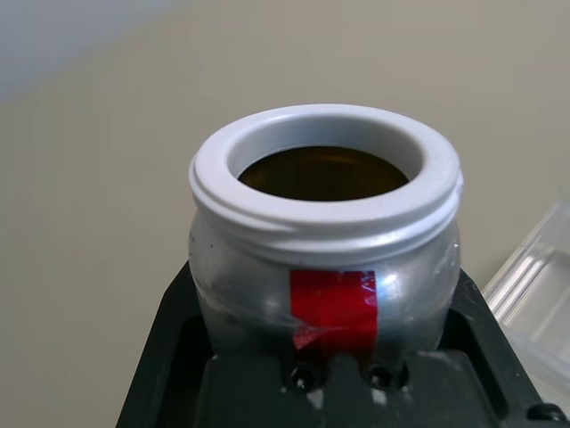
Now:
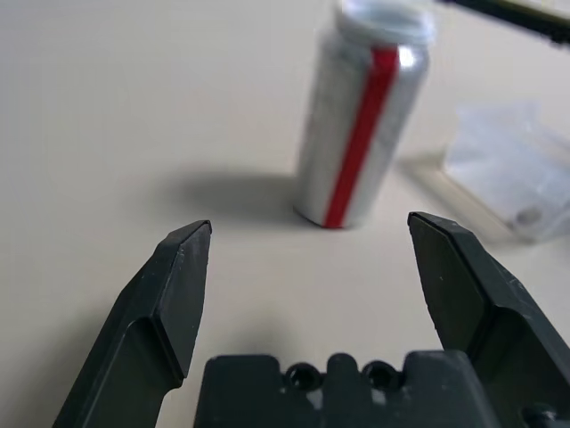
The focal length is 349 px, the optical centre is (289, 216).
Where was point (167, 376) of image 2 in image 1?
on the gripper
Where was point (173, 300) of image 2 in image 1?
on the gripper
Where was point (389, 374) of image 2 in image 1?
on the gripper
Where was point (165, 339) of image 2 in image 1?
on the gripper
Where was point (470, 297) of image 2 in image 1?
on the gripper
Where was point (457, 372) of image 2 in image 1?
on the gripper
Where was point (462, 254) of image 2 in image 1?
on the gripper
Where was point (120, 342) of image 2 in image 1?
on the gripper
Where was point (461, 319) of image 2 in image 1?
on the gripper
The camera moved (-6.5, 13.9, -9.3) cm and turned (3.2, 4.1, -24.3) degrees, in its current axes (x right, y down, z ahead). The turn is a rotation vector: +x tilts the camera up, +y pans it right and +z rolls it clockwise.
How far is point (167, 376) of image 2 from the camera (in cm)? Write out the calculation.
Match in image 1: it moves with the camera, so can't triangulate
Depth ~ 8.7 cm
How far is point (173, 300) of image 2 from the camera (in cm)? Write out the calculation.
Match in image 1: it moves with the camera, so can't triangulate
Depth ~ 8.6 cm
